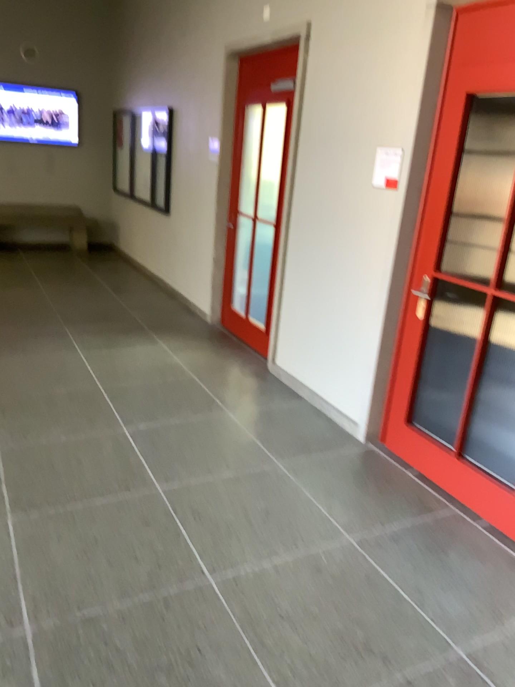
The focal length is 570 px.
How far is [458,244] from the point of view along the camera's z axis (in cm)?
422

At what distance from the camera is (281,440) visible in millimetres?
3523

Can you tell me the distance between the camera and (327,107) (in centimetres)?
371

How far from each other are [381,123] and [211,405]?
206 centimetres

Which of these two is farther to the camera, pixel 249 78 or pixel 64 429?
pixel 249 78

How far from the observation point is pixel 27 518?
103 inches

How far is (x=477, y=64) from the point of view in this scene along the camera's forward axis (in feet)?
8.93

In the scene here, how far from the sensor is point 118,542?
2.49 m

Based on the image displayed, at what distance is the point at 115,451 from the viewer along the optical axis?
3232 mm

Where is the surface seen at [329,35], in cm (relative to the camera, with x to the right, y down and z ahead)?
(46, -189, 362)

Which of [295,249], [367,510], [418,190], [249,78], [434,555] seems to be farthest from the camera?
[249,78]

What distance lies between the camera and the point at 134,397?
3943 millimetres

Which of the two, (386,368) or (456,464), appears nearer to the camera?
(456,464)

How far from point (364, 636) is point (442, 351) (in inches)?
61.0

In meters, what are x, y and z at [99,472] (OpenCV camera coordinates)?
(-0.82, 0.71, 3.01)

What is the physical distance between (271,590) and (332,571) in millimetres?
294

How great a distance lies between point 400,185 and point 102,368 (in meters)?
2.58

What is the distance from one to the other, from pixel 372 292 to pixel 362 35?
150 cm

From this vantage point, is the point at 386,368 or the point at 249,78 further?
the point at 249,78

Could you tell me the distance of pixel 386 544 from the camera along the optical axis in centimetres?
263

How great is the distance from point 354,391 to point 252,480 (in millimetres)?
960

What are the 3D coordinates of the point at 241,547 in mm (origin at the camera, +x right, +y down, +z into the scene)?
(-66, 934, 2539)

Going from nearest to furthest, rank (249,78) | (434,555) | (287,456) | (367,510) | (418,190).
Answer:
(434,555) < (367,510) < (418,190) < (287,456) < (249,78)
